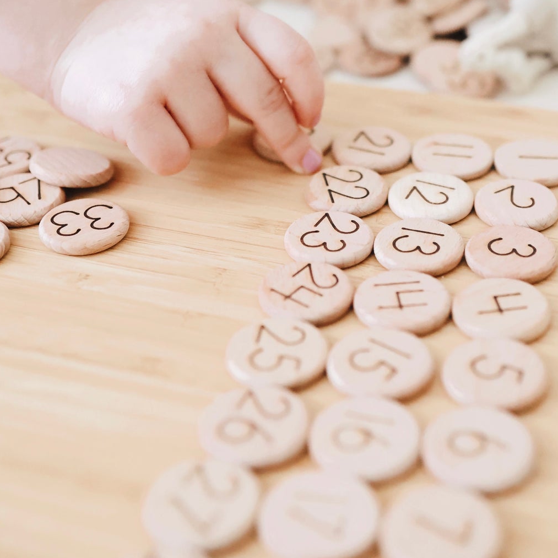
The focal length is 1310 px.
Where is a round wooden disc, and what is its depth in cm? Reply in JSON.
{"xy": [495, 374], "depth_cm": 30.5}
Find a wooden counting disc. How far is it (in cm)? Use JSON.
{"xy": [319, 518], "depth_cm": 27.8}
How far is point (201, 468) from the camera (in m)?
0.286
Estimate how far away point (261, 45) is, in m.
0.367
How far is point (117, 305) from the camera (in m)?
0.328
